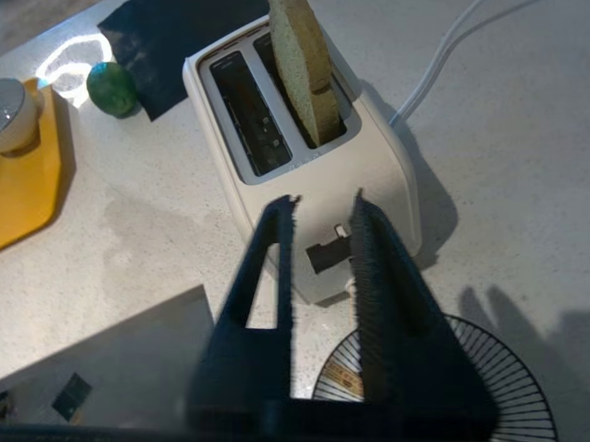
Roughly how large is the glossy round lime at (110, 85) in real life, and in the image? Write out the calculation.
Actual span ≈ 7.6 cm
Edges: (105, 62), (117, 116)
Span in pixels = √((117 - 105)² + (116 - 62)²) = 55 px
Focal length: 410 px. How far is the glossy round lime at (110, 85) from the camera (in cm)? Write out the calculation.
Distance from the camera = focal length · actual span / span in pixels = 410 · 7.6 / 55 = 56.7 cm
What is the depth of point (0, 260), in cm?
56.0
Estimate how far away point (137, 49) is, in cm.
66.0
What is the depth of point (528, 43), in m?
0.46
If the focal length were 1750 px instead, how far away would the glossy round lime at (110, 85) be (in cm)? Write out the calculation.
Distance from the camera = focal length · actual span / span in pixels = 1750 · 7.6 / 55 = 241.8 cm
